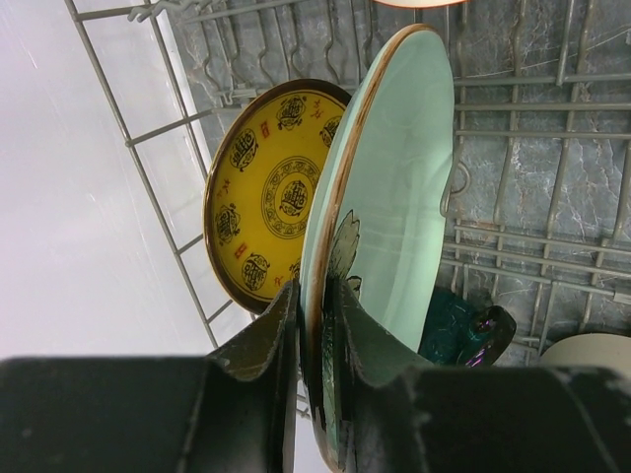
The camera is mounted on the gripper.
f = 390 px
Tell me the distance from the camera to the point at (354, 324). I need it in meters. Digits only.
0.095
I want to know how far the point at (518, 181) is from the camera. I need it in meters. Digits only.
0.243
In this photo, does the point at (197, 217) lie less than 0.74 meters from the point the shot was taken from? (yes/no)
Yes
Which is at a greater distance from the camera, the point at (538, 28) or the point at (125, 54)?
point at (125, 54)
Is the point at (75, 45) in excess of 0.2 meters from the lens? (yes/no)
Yes
Estimate how far from the lens the point at (162, 64) is. I need it in meters. Digits only.
0.349
How far is the point at (538, 28) located from the point at (125, 54), in meters? Digits only.
0.312
